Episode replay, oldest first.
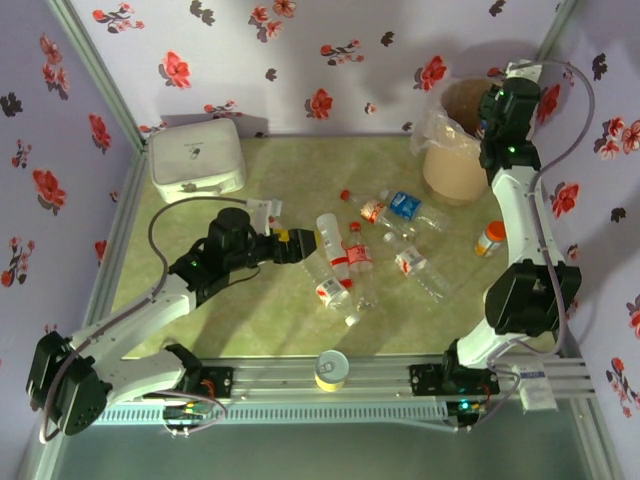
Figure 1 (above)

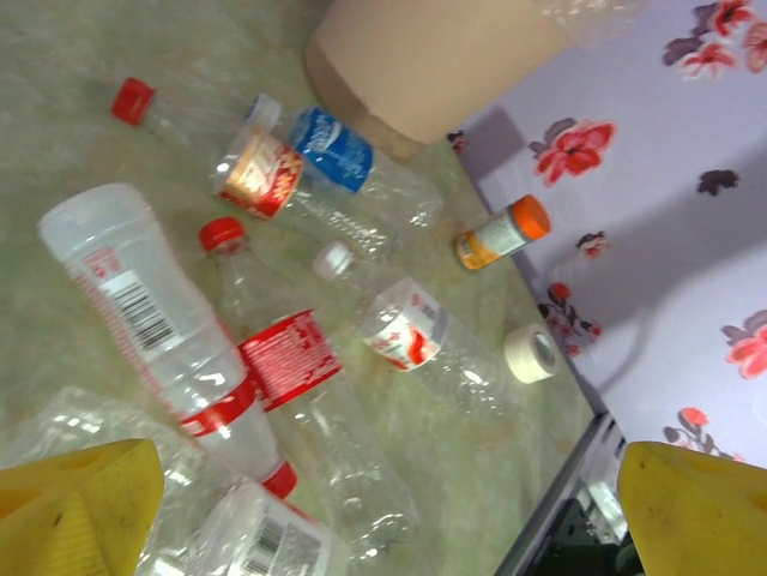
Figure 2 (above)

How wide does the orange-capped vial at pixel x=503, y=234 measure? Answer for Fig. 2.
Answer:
1.9 inches.
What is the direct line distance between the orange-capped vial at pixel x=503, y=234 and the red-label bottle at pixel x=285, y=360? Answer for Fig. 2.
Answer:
13.4 inches.
